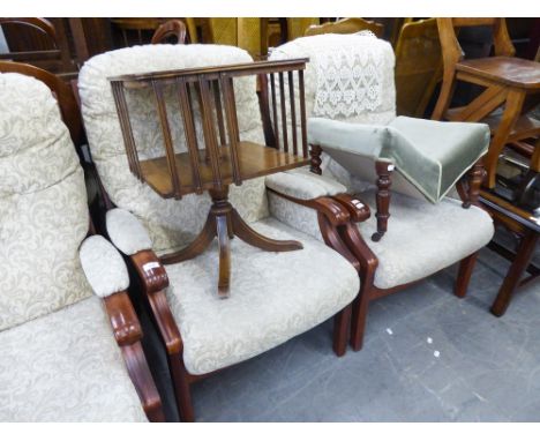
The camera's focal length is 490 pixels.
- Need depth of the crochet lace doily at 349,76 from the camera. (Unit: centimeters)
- ~177.7 cm
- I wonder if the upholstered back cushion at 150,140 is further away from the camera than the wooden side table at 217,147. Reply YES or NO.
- YES
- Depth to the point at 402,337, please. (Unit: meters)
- ~1.730 m
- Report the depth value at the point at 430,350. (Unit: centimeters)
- ~167.6 cm
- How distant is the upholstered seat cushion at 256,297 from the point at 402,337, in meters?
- ~0.687 m
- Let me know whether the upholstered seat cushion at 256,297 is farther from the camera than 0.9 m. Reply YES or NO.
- YES
